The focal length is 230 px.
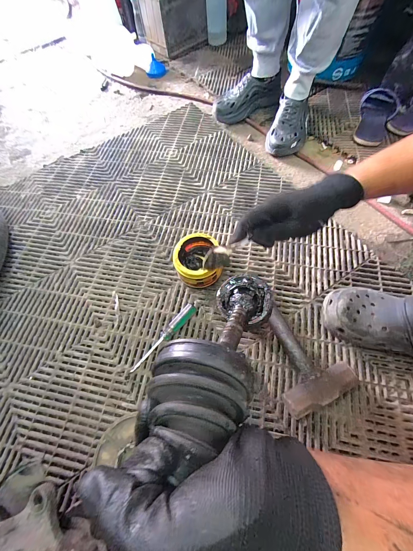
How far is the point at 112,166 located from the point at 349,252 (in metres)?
0.688

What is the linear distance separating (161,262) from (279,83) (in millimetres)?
703

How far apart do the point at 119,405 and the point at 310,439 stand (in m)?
0.336

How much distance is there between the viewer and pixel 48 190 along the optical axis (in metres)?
0.664

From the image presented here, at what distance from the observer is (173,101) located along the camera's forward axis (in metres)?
0.838

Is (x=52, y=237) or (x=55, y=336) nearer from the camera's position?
(x=55, y=336)

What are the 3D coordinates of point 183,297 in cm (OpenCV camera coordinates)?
(-5.2, 4.9, 52.3)

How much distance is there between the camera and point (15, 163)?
29.21 inches

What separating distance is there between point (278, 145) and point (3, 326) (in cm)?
82.4

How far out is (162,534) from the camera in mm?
108

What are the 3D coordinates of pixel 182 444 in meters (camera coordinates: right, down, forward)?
(-0.015, 0.105, 0.145)

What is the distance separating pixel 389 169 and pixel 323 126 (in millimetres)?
566

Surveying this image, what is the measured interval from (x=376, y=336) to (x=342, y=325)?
0.057 m

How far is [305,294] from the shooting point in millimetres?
503

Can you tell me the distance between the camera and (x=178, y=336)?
47.9cm

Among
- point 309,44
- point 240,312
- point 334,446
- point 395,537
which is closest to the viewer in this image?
point 395,537

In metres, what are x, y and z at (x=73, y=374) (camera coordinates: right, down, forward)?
(-0.255, 0.191, 0.448)

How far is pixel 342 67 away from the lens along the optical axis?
2.485ft

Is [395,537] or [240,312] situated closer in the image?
[395,537]

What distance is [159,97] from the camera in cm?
85.2

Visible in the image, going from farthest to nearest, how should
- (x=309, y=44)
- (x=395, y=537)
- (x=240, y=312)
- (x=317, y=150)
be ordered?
(x=317, y=150) → (x=309, y=44) → (x=240, y=312) → (x=395, y=537)

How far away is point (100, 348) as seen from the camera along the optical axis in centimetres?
46.9

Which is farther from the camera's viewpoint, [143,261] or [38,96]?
[38,96]
